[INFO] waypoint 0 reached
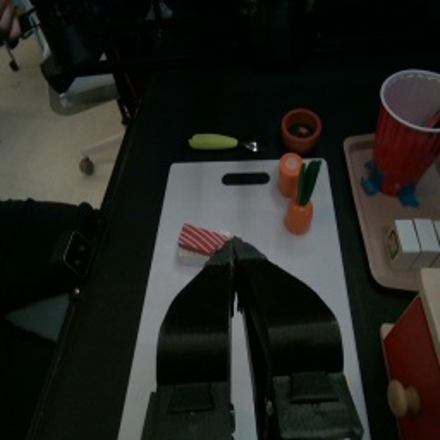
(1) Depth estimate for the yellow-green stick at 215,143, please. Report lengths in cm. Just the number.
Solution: 50.0
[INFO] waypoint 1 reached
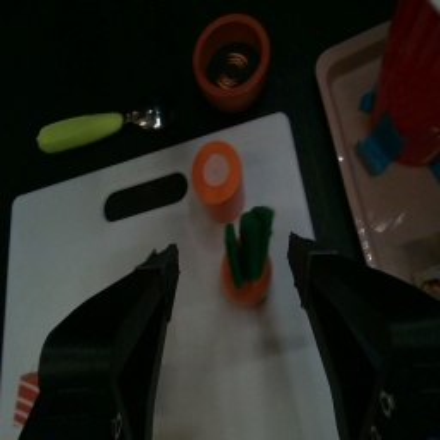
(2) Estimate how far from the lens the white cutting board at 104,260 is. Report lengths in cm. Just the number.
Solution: 23.7
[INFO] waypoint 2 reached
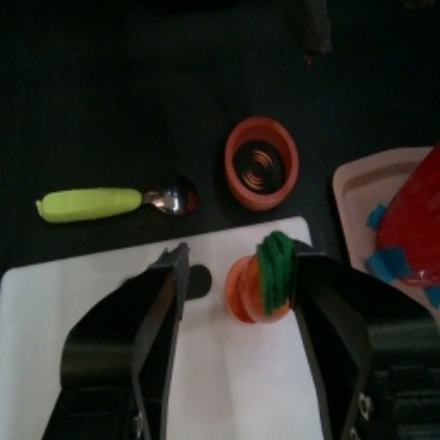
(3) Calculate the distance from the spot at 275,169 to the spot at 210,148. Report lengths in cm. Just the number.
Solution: 6.8
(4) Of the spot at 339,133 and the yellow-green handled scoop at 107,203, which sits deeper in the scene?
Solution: spot at 339,133
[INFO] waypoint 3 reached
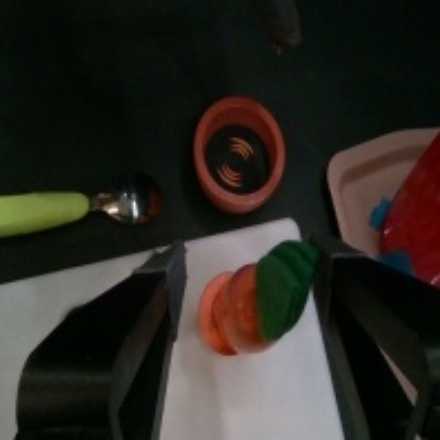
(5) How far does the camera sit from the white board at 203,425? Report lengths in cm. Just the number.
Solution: 23.1
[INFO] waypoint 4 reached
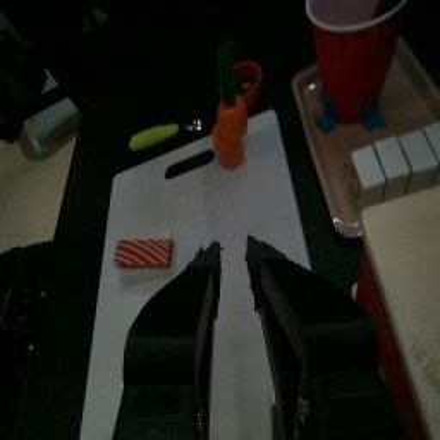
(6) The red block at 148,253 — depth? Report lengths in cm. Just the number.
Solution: 32.3
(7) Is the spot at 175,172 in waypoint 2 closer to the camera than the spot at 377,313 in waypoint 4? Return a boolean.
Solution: False
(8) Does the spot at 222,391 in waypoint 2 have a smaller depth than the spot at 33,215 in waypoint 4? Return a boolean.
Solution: True
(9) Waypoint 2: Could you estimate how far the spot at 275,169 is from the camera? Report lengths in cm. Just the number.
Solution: 26.1
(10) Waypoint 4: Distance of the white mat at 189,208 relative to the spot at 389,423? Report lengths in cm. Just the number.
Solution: 32.3
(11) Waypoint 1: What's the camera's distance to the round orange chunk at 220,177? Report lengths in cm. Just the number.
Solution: 19.1
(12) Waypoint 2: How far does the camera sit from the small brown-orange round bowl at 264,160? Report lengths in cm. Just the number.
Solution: 26.3
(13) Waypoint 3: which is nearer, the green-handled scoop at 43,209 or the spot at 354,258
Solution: spot at 354,258
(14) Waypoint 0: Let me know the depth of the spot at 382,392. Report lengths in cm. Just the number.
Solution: 29.1
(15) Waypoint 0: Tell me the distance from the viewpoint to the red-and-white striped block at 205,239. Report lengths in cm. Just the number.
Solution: 37.5
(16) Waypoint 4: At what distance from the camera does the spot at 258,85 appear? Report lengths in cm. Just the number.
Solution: 38.7
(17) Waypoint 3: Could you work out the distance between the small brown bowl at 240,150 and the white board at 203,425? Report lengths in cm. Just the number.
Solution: 15.1
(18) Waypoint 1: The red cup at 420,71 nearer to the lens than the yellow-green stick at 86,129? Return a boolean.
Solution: True
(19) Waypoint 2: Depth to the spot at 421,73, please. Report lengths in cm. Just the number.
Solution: 31.9
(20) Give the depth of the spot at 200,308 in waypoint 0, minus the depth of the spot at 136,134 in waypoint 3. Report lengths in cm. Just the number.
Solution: -19.9
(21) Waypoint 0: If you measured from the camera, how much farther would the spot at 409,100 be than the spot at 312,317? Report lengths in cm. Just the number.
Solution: 31.3
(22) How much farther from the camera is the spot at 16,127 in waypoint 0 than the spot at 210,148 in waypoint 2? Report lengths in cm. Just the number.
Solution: 172.6
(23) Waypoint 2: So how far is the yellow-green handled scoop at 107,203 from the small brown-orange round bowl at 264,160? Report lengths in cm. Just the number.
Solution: 14.9
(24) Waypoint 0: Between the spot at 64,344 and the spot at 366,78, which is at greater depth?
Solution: spot at 366,78
